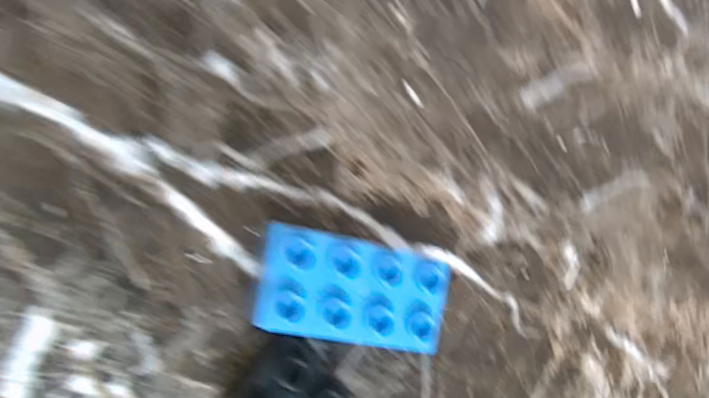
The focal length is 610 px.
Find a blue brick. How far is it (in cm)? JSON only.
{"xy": [341, 289], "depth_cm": 20.2}
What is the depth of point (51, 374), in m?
0.18
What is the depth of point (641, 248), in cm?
28.7
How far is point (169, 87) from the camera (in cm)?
19.4
